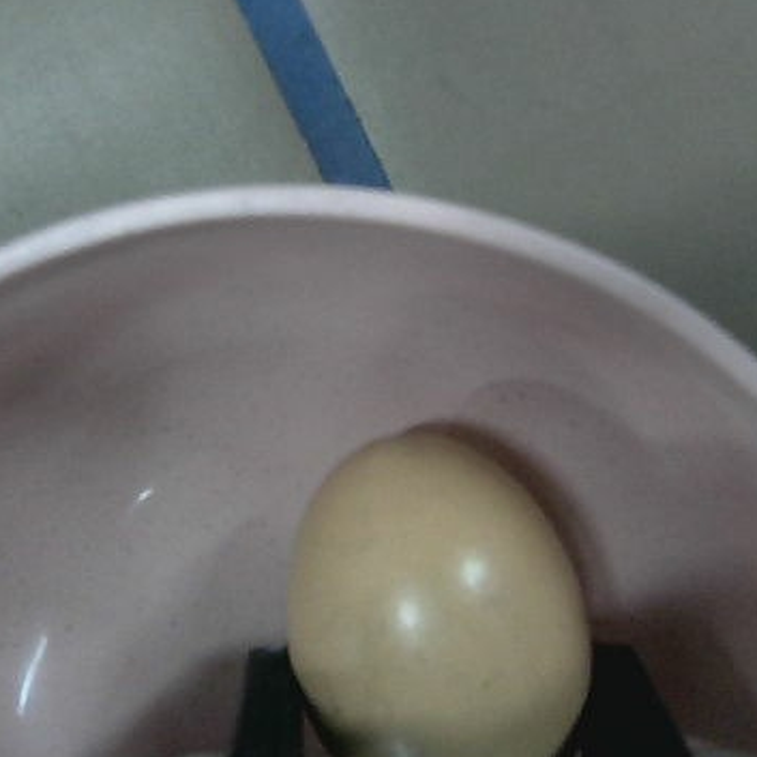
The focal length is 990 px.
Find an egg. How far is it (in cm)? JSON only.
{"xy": [438, 629], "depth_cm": 13.9}
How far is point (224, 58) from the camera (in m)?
0.17
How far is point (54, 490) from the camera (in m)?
0.16
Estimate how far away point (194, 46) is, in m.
0.17
